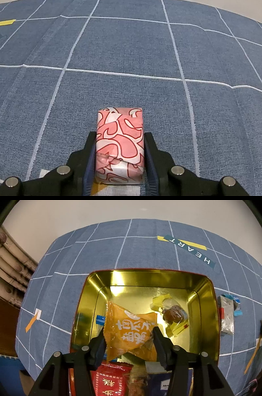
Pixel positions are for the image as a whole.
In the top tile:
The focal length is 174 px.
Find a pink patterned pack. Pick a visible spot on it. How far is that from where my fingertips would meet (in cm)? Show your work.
Where the fingertips would meet: at (120, 139), depth ≈ 12.9 cm
Pink patterned pack: at (119, 145), depth ≈ 10.1 cm
Ahead = object depth − fingertip depth = 10.1 − 12.9 = -2.8 cm
Right of the fingertips ≈ 0.0 cm
Down from the fingertips ≈ -0.4 cm
Distance = √(ahead² + right² + down²) = √((-2.8)² + 0.0² + (-0.4)²) = 2.8 cm
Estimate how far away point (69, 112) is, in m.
0.144
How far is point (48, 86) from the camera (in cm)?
16.2
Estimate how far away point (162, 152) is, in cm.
9.2
